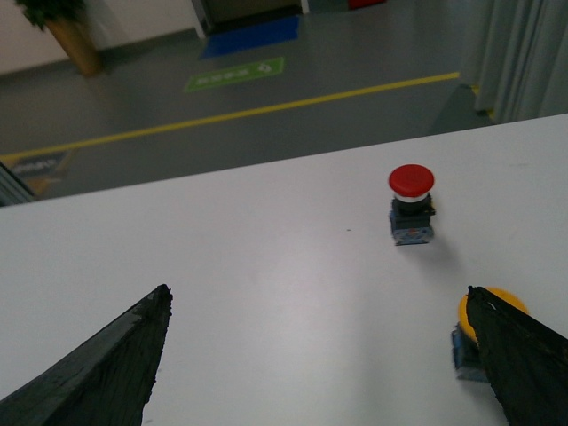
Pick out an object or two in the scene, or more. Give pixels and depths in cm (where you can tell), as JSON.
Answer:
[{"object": "yellow button", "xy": [509, 300]}, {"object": "red button", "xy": [410, 202], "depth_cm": 30.1}]

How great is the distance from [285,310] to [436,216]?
178 mm

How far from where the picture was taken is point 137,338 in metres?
0.080

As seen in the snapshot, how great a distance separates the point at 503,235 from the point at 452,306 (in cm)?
9.1

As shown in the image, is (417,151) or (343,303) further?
(417,151)

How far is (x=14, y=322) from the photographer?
40.4cm

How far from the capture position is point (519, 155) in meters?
0.385

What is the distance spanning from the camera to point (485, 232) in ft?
1.082

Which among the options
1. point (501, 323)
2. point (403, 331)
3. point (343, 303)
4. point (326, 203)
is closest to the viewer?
point (501, 323)

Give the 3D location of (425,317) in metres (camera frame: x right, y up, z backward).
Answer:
(0.115, -0.082, -0.288)

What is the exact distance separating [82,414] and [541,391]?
3.64 inches

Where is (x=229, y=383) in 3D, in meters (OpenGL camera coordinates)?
(-0.046, -0.138, -0.291)

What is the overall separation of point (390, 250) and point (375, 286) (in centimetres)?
4.2

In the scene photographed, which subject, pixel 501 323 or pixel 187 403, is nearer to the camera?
pixel 501 323

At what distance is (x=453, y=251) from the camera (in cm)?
32.4

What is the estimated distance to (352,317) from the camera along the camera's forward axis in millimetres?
305

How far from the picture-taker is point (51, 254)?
0.476m

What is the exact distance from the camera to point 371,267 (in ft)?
1.095
